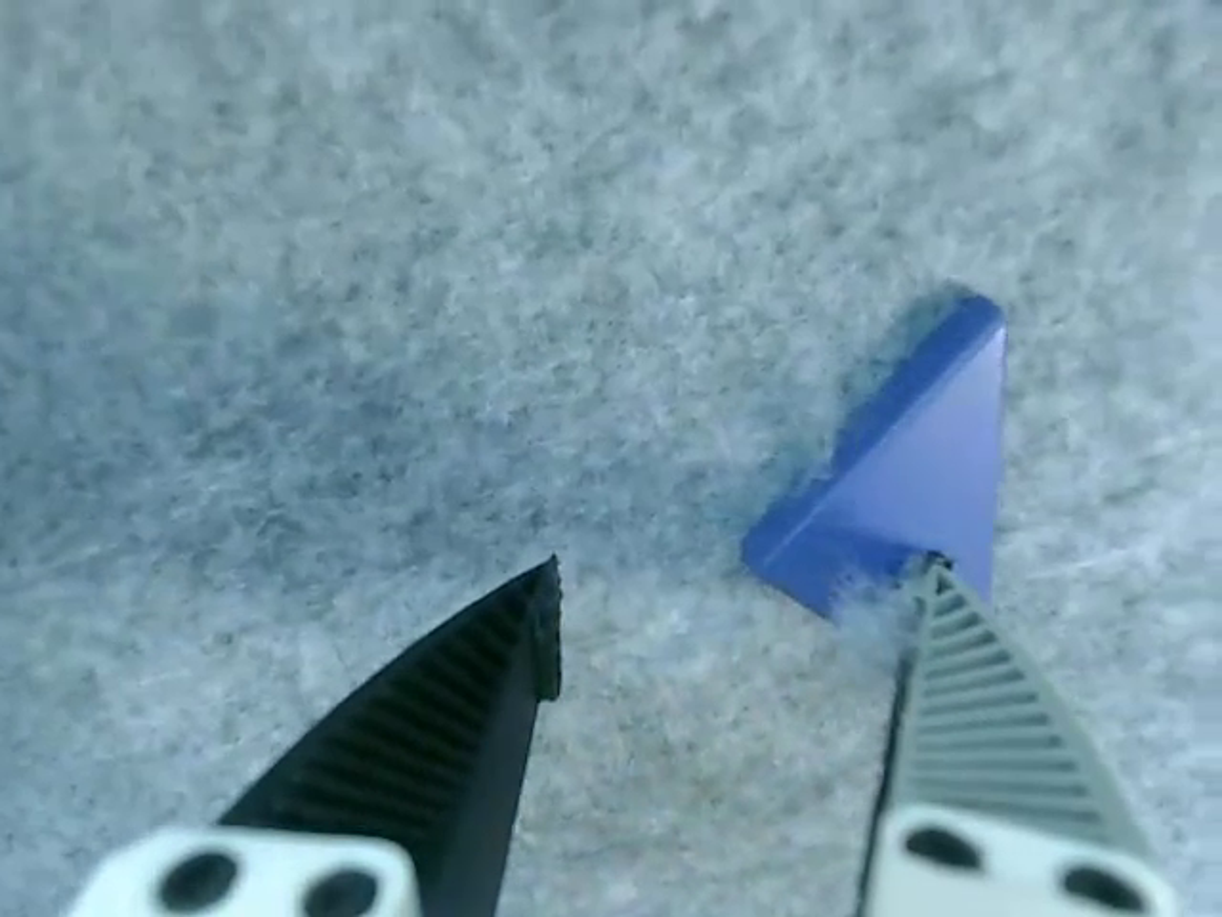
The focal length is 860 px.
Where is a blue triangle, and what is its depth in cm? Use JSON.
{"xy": [907, 469], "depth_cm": 11.6}
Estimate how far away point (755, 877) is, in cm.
15.7
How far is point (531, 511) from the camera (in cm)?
12.3
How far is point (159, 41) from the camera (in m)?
0.097
